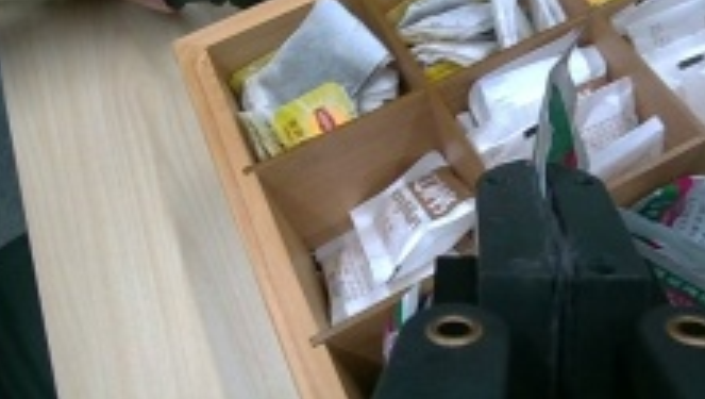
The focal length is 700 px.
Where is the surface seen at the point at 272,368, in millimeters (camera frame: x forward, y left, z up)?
(289, 30, -67)

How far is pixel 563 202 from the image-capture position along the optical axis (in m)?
0.100

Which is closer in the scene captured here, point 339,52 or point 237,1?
point 339,52

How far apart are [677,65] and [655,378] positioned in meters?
0.208

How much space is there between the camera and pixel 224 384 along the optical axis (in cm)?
29.1

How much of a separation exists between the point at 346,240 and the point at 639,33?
0.476 feet

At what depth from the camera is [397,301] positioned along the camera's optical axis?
20.8cm

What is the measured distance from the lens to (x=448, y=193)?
246mm

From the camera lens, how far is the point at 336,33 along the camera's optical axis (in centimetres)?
27.3

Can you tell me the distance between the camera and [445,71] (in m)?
0.285

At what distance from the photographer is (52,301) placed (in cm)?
33.4

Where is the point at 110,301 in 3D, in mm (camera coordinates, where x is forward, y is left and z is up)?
(327, 103, -44)

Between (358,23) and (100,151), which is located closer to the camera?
(358,23)

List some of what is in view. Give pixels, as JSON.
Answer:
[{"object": "thin green-and-white tea packet", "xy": [556, 116]}]

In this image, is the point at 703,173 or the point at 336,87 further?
the point at 336,87

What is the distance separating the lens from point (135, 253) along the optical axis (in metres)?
0.337

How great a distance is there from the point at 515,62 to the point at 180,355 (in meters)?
0.181

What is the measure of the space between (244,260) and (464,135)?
13.0 centimetres
